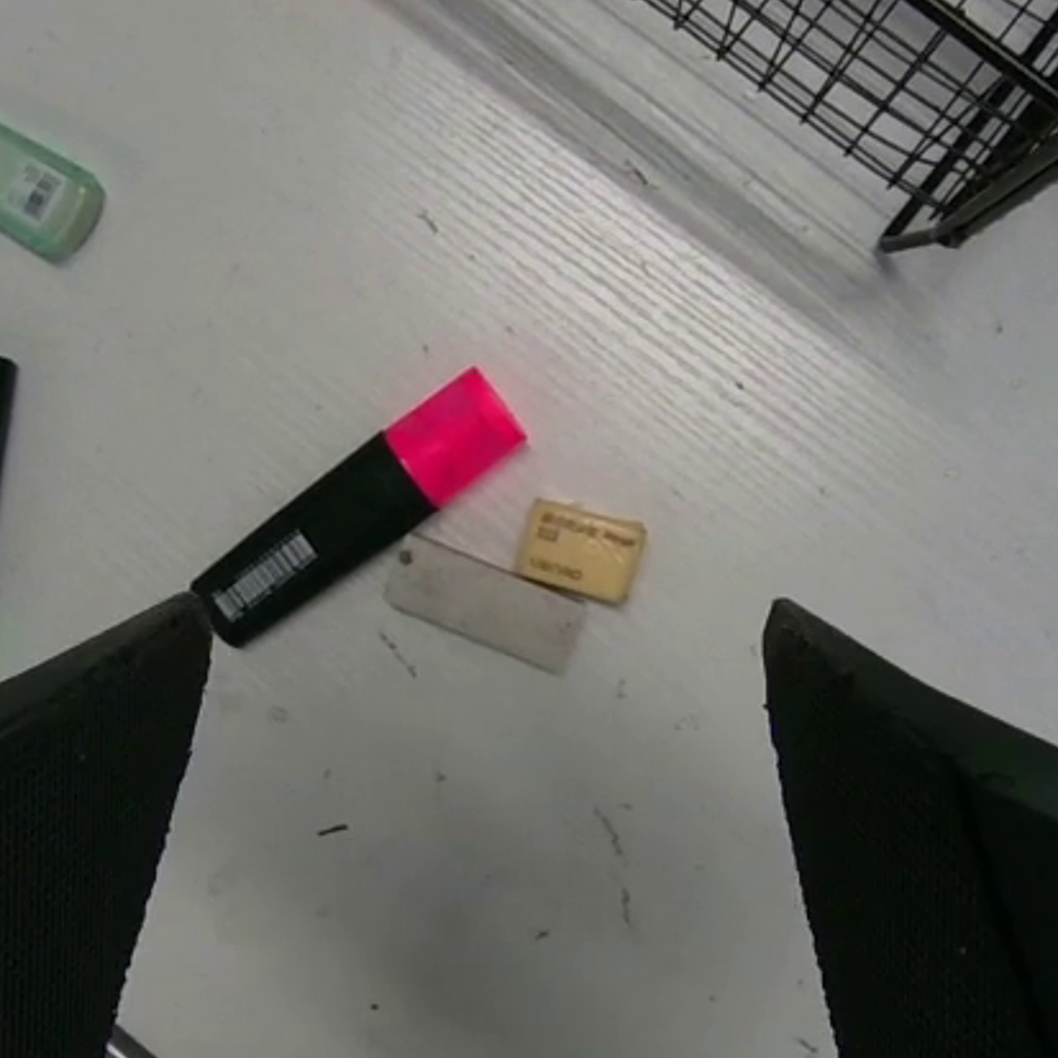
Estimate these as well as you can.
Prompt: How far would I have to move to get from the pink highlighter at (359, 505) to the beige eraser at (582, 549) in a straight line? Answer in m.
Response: 0.063 m

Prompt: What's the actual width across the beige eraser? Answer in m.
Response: 0.023 m

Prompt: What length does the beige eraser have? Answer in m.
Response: 0.033 m

